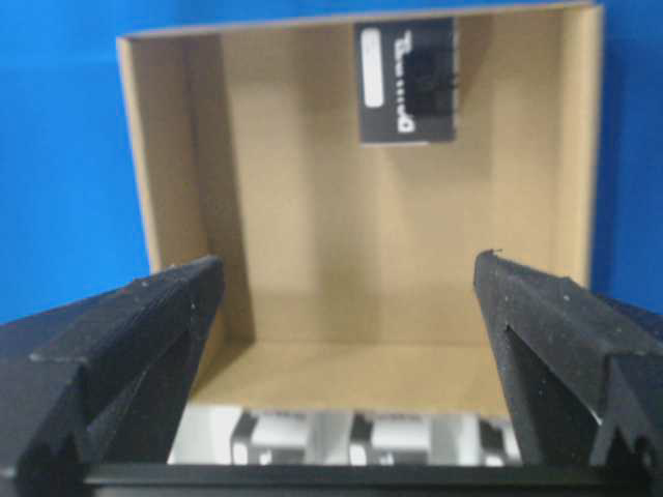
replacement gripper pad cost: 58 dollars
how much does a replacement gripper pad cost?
58 dollars
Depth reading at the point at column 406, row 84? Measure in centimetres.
31.7 cm.
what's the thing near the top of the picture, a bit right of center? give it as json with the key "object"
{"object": "small flat black rectangular item with white markings"}
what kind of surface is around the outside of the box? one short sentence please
the box is surrounded by a plain blue surface.
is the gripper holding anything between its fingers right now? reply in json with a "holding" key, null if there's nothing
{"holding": null}
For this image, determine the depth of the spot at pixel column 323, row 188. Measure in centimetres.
39.7 cm.
